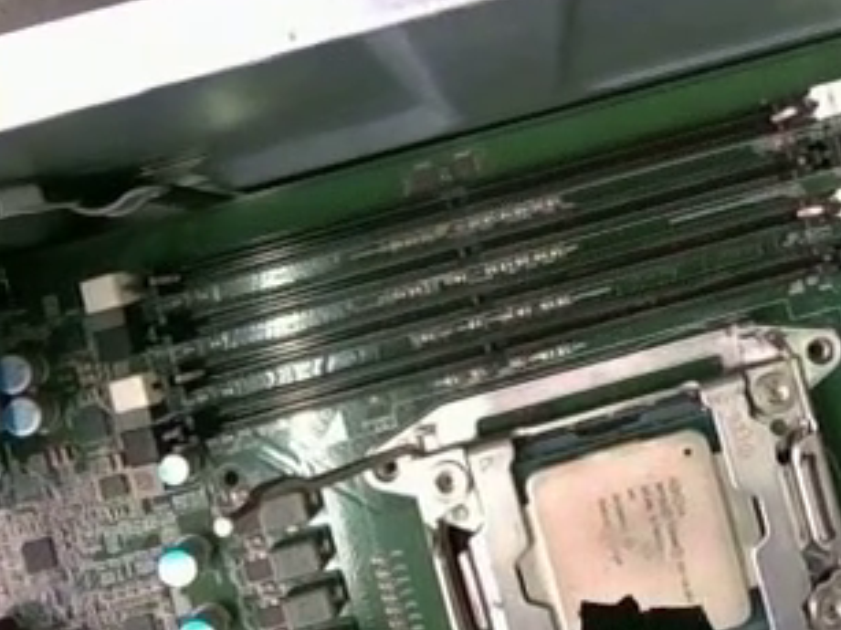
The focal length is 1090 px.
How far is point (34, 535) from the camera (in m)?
0.225
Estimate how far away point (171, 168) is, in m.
0.204
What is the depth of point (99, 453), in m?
0.226
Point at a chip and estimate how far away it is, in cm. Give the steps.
Location: (628, 519)
Edge pixels: (546, 572), (729, 523)
Size in the image = sqrt((729 - 546)^2 + (572 - 523)^2) = 189 px
Physical size: about 3.8 cm
Depth = focal length * physical size / size in the image = 1090 * 3.8 / 189 = 21.9 cm
